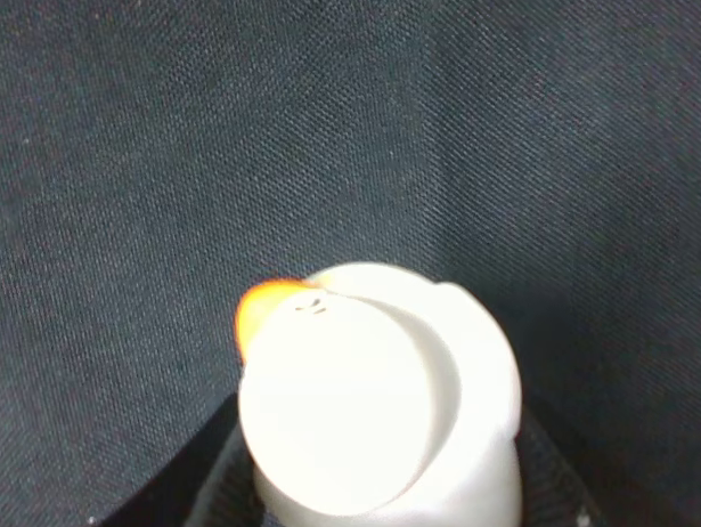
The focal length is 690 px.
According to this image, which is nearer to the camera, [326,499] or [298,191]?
[326,499]

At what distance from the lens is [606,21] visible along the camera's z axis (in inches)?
9.27

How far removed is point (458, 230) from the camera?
24.0 cm

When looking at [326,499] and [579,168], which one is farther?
[579,168]

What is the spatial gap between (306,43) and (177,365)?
116mm

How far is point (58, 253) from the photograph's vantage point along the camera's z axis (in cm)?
22.9

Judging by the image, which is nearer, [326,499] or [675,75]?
[326,499]

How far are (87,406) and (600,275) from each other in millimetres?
183

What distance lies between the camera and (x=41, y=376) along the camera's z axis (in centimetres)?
23.4

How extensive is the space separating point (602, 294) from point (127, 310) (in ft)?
0.54

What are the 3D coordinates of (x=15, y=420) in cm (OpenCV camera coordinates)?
(-11.2, 5.3, 23.5)

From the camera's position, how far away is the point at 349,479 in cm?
8.7

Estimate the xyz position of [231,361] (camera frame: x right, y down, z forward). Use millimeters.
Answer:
(-41, 34, 239)

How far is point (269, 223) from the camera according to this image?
23.4 centimetres

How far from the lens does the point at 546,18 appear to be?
0.766ft

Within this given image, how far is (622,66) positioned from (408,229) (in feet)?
0.30

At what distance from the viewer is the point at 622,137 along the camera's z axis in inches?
9.49

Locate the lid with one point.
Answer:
(374, 392)
